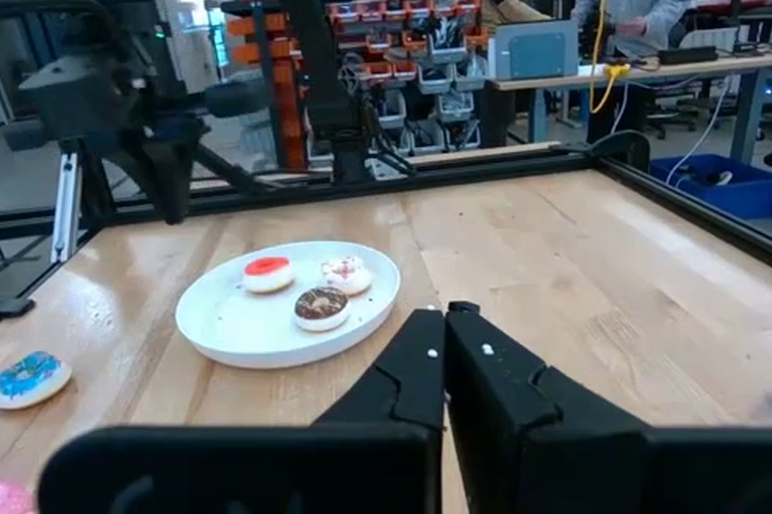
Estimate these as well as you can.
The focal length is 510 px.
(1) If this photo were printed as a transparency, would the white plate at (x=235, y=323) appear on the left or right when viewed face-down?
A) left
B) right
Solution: B
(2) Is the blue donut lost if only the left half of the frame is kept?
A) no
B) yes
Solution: A
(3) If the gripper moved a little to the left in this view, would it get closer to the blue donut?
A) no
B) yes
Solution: B
